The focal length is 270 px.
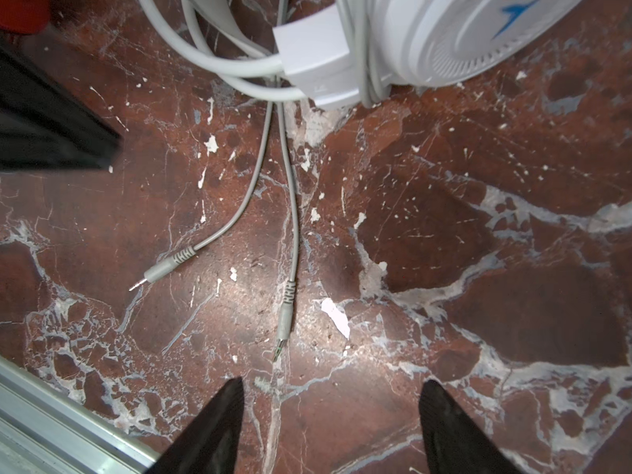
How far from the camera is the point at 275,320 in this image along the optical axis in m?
0.18

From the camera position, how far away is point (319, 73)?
0.361 ft

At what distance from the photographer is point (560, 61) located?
0.13 metres

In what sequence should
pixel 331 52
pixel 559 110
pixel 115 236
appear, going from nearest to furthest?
pixel 331 52, pixel 559 110, pixel 115 236

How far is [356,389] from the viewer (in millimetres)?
168

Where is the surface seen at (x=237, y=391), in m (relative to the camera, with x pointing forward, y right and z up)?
(0.089, -0.026, -0.048)

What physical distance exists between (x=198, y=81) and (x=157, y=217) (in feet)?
0.30

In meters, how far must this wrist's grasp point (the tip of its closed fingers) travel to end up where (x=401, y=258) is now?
0.09

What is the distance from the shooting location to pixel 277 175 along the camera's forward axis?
0.17 m

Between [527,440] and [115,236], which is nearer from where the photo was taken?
[527,440]

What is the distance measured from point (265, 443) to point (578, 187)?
0.787 ft

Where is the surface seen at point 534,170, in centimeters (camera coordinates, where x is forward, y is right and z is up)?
(13.7, 11.7, 3.3)

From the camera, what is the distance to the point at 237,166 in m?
0.18

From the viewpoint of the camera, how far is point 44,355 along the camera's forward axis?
0.23 m

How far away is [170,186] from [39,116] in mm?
101

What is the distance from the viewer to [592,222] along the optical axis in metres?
0.13

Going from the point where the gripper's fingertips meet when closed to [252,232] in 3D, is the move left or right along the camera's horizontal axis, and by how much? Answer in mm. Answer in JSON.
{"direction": "left", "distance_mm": 45}

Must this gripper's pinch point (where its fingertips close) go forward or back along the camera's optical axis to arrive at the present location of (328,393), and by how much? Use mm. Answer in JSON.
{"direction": "forward", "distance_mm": 79}

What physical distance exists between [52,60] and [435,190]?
28.6cm

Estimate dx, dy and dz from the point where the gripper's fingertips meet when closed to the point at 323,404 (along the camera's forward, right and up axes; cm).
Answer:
(8.1, 0.2, -5.2)

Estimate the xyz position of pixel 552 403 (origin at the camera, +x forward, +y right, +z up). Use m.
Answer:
(0.142, 0.132, -0.087)

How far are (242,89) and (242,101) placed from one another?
0.03 metres

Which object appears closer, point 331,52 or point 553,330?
point 331,52

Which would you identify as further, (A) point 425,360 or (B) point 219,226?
(B) point 219,226

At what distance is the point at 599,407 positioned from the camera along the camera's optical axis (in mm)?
137

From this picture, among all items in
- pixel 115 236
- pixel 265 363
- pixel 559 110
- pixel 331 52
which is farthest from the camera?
pixel 115 236

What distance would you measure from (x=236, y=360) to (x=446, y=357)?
13.7 centimetres
